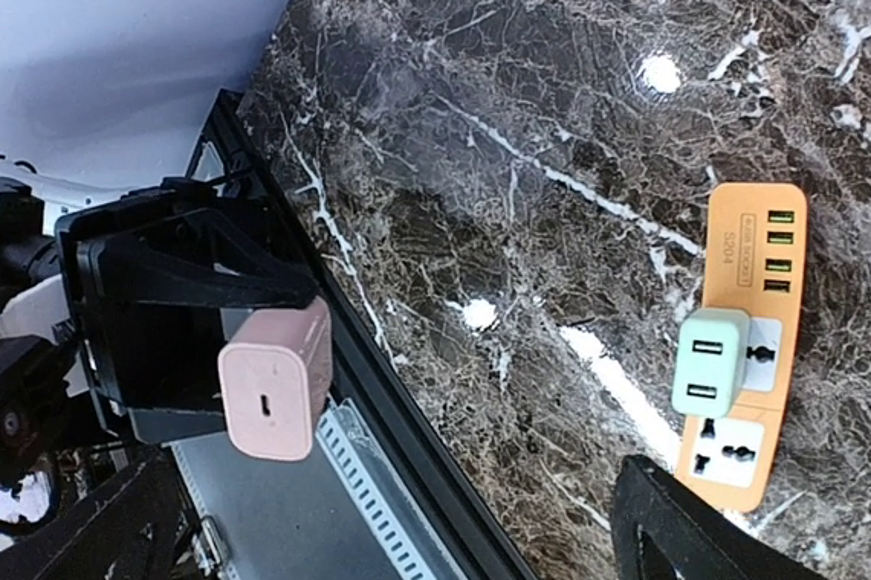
tcp to the orange power strip at (757, 220) along the approach axis, how far
I need it in centimeters. Number only.
=> 11.9
Compute the x-y correction (gripper frame, no approach) needed to point the gripper at the orange power strip at (757, 220). I need it in centimeters. Number only. Use signs: + is right and down.
=> 16.3, -0.4
